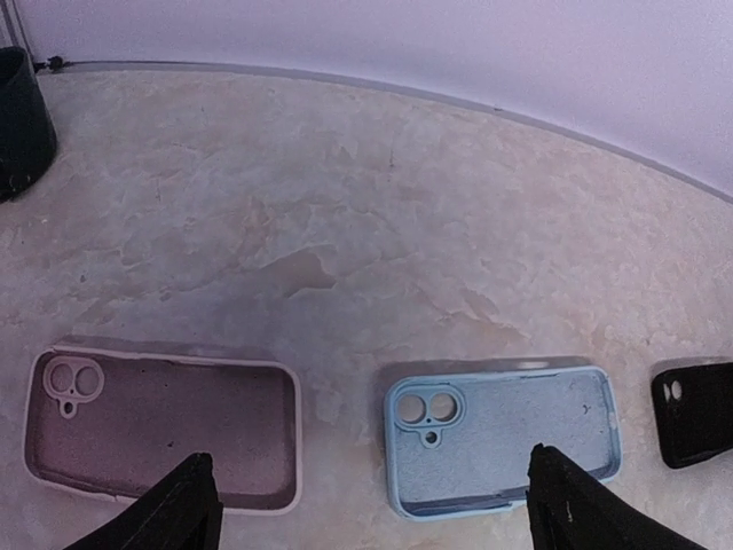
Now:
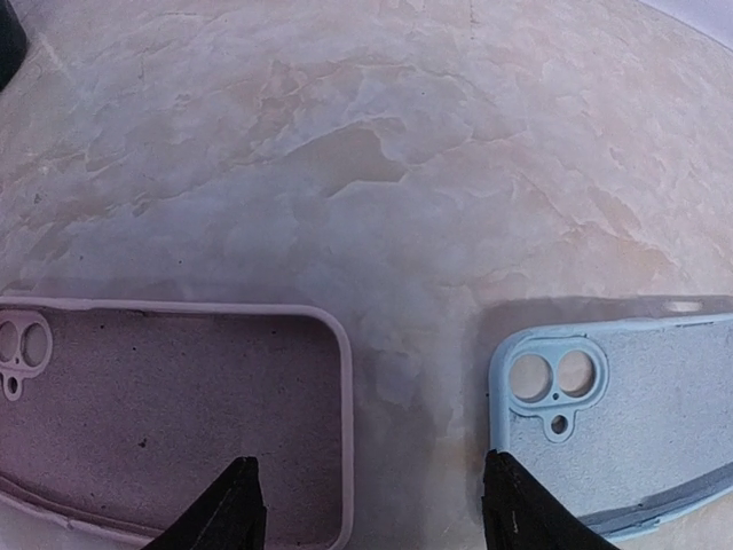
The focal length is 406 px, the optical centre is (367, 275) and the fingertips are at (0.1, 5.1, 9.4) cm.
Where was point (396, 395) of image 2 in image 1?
[328, 417]
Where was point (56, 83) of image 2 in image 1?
[88, 187]
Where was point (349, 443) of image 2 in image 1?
[300, 445]
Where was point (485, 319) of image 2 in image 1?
[382, 373]
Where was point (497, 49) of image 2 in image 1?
[405, 189]
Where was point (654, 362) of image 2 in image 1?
[502, 401]
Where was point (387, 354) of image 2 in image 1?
[322, 393]
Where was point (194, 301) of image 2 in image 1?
[205, 357]
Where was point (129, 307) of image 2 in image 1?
[163, 359]
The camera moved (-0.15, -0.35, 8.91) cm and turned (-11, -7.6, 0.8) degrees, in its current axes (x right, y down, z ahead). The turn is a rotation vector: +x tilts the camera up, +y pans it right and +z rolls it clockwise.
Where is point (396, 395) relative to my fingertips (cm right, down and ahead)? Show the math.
In image 1: (328, 417)
Lens distortion: small
Without the rotation = (328, 417) rotated by (11, 7.6, -0.8) degrees = (384, 334)
Parallax in y = 334 - 395 = -61 px
Pixels from centre = 334 - 275 = 59 px
Depth = (focal length · move down - pixels from centre · move ahead) / parallax = (406 · (-0.35) - 59 · 8.91) / (-61) = (-142.1 - 525.69) / (-61) = -667.79 / (-61) = 10.9 cm
Right of the camera = (x - centre x) · depth / focal length = (396 - 367) · 10.9 / 406 = 0.8 cm
Down from the camera = (y - centre y) · depth / focal length = (395 - 275) · 10.9 / 406 = 3.2 cm
From the fingertips = (right, down, depth) - fingertips = (0.8, 3.2, 10.9) - (0.1, 5.1, 9.4) = (0.7, -1.9, 1.5) cm
Between the fingers? no
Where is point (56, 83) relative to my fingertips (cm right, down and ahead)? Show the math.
In image 1: (88, 187)
Lens distortion: too large to triangulate
Depth ≈ 15.3 cm
Right of the camera ≈ -16.6 cm
Down from the camera ≈ -10.2 cm
From the fingertips = (right, down, depth) - fingertips = (-16.6, -10.2, 15.3) - (0.1, 5.1, 9.4) = (-16.7, -15.3, 5.9) cm
Between the fingers? no
